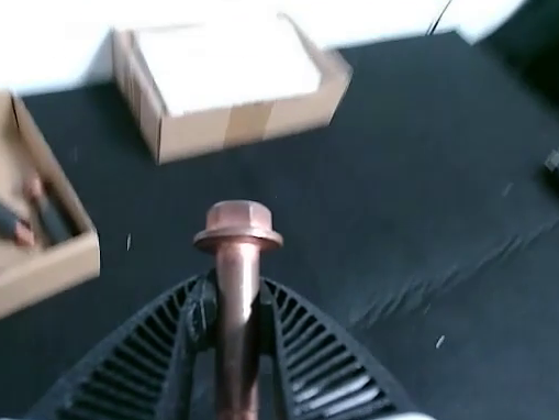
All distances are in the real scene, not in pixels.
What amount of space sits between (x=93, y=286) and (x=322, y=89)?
25.8 centimetres

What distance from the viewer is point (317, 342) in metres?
0.099

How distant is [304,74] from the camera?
1.573ft

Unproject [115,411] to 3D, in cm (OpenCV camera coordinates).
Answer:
(-2.8, 3.4, 8.3)

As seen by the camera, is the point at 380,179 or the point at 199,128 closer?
the point at 199,128

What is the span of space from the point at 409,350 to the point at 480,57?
0.443m

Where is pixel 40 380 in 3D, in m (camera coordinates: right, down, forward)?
(-0.143, 0.102, 0.295)

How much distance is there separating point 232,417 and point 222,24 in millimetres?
429

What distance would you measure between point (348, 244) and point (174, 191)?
0.492ft

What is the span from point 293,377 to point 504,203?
1.481 ft

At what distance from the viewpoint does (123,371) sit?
92 millimetres

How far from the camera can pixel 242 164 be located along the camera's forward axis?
0.439 metres

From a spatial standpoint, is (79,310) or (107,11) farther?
(107,11)

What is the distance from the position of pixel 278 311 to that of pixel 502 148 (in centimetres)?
49.8

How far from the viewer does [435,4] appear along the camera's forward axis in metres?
0.624

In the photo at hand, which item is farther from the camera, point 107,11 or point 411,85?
point 411,85

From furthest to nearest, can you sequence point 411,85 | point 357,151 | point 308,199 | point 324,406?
1. point 411,85
2. point 357,151
3. point 308,199
4. point 324,406

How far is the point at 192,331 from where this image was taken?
112 millimetres

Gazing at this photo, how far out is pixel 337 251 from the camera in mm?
404

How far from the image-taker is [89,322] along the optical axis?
1.059 feet

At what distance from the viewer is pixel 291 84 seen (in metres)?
0.466

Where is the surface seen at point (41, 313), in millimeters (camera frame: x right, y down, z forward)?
(-153, 67, 319)

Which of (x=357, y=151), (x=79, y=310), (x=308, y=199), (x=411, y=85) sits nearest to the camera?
(x=79, y=310)
